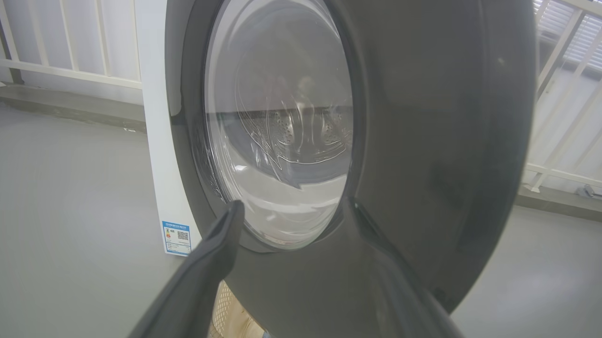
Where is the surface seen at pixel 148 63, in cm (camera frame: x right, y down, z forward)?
(-26.4, -18.3, 40.1)

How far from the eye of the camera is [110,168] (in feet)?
3.116

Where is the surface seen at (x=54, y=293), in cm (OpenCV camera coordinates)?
(-55.6, 27.9, 47.6)

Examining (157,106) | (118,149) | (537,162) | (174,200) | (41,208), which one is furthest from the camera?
(537,162)

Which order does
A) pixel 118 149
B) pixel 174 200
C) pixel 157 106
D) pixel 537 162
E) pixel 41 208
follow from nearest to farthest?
pixel 157 106 < pixel 174 200 < pixel 41 208 < pixel 118 149 < pixel 537 162

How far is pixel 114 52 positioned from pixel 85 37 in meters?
0.149

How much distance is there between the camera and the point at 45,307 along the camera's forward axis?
1.464ft

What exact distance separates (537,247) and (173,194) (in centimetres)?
151.8

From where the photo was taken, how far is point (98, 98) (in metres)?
1.413

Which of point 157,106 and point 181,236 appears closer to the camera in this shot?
point 157,106

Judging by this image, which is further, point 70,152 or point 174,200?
point 70,152

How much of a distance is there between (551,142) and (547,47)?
598 mm

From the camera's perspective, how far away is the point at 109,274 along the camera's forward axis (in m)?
0.546

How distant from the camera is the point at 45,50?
1.195 m

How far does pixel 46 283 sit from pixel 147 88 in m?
0.519

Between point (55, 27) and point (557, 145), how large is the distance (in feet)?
9.794

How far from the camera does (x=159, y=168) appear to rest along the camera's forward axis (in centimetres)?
49.2

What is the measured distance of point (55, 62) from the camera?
1226 mm

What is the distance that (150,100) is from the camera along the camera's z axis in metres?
0.431

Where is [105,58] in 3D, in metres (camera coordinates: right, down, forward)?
(-1.053, -0.598, 1.228)

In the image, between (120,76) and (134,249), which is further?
(120,76)

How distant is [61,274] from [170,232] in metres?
0.271

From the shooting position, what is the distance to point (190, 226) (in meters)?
0.558
